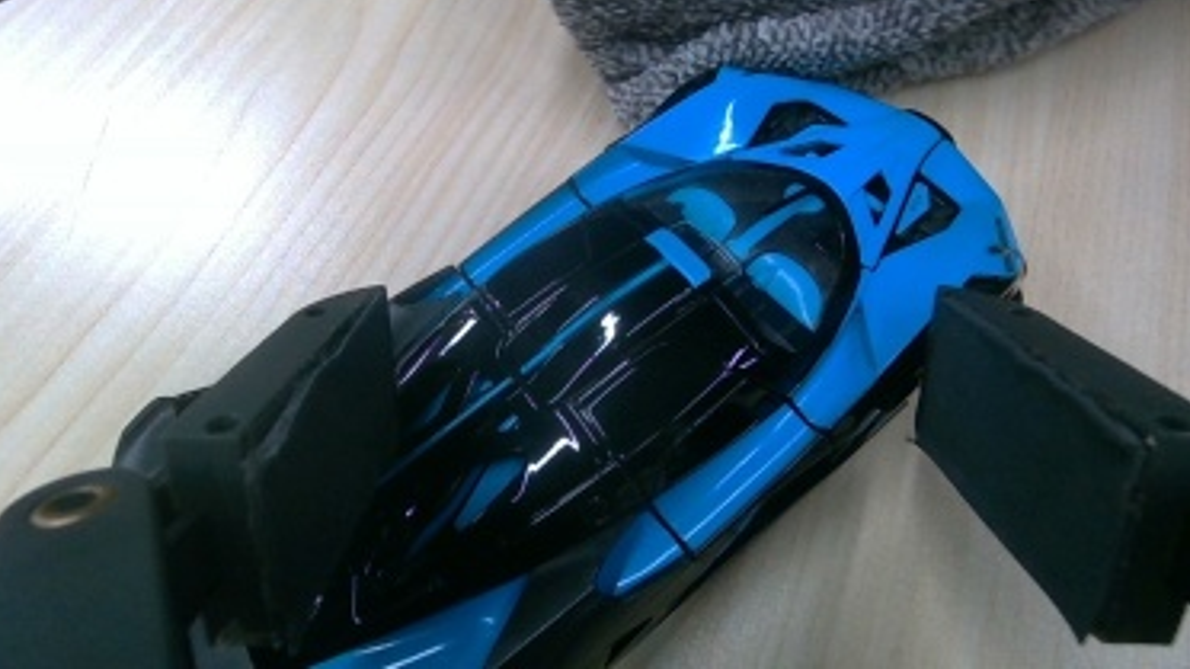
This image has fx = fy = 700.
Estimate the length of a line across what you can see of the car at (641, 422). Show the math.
True span ~ 6.1 cm
Opposite edges: (487, 245), (743, 539)
Apparent span = sqrt((743 - 487)**2 + (539 - 245)**2) = 390 px
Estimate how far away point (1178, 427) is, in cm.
6.0
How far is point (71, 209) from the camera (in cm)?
17.3
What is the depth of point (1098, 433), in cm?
6.3
